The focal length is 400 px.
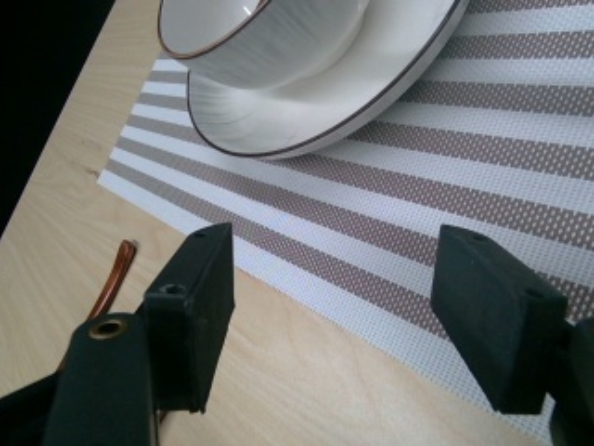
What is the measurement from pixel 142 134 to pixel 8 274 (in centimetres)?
25.4

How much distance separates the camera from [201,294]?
0.248ft

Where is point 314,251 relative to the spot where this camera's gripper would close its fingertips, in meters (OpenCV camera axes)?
(0.000, 0.007, 0.081)

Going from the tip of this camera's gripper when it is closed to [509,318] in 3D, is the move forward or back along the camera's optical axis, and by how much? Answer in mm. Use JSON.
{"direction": "back", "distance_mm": 41}

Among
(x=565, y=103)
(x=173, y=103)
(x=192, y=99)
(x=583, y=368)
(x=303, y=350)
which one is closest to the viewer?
(x=583, y=368)

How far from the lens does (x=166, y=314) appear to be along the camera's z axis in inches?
2.74

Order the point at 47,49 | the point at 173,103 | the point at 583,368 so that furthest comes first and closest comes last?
1. the point at 47,49
2. the point at 173,103
3. the point at 583,368

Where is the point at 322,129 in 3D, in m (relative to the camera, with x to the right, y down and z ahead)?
(0.012, -0.047, 0.202)

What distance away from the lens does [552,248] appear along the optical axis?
5.26 inches

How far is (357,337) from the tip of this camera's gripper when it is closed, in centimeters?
7.0

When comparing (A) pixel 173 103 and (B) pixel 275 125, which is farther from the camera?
(A) pixel 173 103

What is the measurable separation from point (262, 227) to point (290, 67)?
0.277 feet

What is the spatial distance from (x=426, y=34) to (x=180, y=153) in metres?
0.19

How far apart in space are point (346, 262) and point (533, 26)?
123 mm

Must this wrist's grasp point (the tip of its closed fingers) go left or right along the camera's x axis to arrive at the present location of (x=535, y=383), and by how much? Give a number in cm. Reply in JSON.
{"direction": "right", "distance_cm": 3.5}

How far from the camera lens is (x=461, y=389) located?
0.451 ft

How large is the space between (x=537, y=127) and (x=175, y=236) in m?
0.21

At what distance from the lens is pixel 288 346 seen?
187 millimetres

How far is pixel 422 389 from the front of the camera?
0.14 m

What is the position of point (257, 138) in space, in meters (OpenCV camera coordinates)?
(-0.022, -0.047, 0.224)

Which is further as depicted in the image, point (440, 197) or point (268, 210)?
point (268, 210)

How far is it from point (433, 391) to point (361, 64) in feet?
0.50

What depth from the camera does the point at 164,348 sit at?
72 mm

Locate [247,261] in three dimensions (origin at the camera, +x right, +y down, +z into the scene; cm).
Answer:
(-2.7, 2.1, 21.9)

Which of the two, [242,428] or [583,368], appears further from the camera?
[242,428]

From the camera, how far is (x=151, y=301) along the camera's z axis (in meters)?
0.07

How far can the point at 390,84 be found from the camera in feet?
0.51
